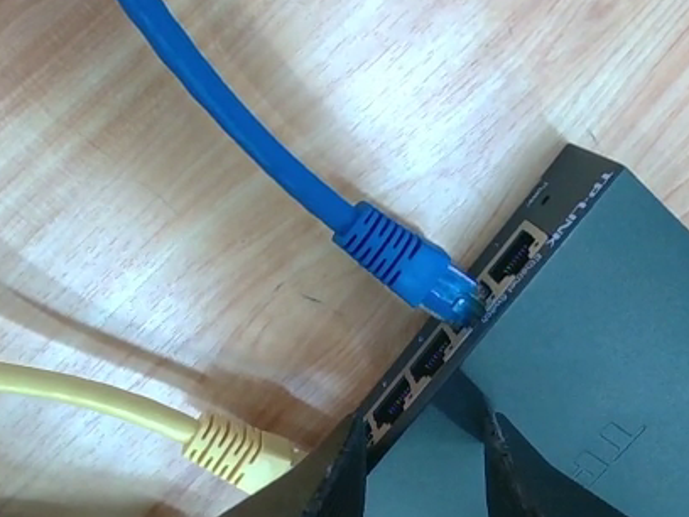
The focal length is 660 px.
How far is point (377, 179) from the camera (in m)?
0.142
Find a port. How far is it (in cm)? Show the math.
Pixel: (431, 360)
Edges: (416, 378), (449, 336)
Apparent size = √((449 - 416)² + (378 - 336)²) = 53 px
Real size ≈ 1.2 cm
Distance = focal length · real size / apparent size = 660 · 1.2 / 53 = 14.9 cm
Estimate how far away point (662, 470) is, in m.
0.170
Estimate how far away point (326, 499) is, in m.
0.099
